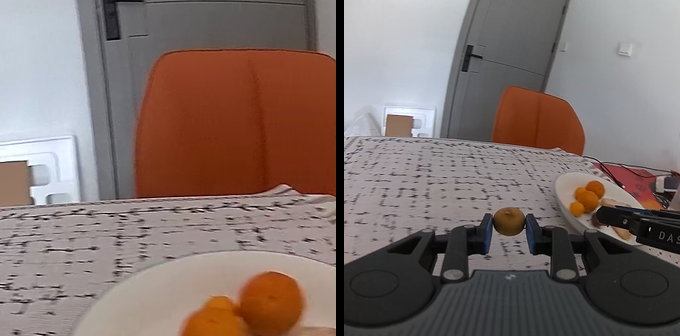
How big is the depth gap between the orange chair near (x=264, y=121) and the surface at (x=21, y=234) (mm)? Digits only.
365
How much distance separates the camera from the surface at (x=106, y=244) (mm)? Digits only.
405
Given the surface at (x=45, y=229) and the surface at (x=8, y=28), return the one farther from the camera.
surface at (x=8, y=28)
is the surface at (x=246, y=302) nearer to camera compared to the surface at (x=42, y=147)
yes
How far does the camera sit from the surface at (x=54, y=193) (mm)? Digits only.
1732
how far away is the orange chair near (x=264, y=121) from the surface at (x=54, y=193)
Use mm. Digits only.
1128
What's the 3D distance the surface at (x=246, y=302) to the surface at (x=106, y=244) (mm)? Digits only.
171
